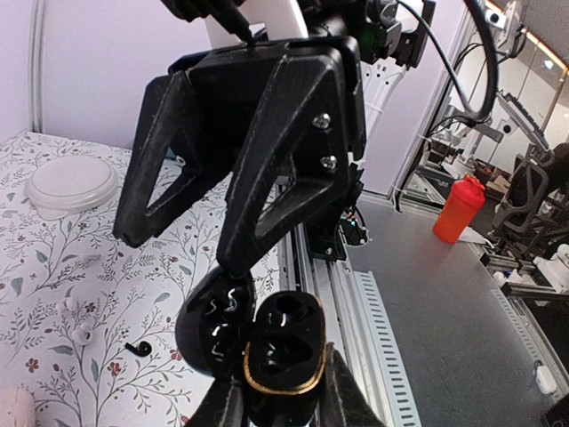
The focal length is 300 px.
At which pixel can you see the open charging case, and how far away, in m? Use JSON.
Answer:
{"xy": [280, 357], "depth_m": 0.078}

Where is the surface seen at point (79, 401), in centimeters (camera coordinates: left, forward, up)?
(19.8, 20.9, -18.7)

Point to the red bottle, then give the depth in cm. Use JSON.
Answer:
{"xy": [460, 209], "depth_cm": 64.6}

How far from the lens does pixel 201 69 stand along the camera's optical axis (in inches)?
4.94

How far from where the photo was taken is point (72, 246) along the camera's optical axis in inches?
14.49

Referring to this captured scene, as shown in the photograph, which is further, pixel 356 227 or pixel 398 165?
pixel 398 165

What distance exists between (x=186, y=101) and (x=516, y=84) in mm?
4289

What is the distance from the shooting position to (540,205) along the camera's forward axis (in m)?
1.70

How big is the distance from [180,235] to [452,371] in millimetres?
471

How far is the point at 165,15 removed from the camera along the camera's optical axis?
0.54 metres

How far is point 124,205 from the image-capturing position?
0.353ft

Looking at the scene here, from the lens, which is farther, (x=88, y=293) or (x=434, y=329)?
(x=434, y=329)

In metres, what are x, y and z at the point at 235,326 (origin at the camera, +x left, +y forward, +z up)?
(0.014, 0.085, -0.034)

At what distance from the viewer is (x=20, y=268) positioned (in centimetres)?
30.2

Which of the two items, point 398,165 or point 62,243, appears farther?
point 398,165

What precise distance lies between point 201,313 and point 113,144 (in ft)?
2.54

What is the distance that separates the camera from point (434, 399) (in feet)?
1.02

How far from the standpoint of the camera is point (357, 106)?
0.13 m

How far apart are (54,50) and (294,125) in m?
0.83
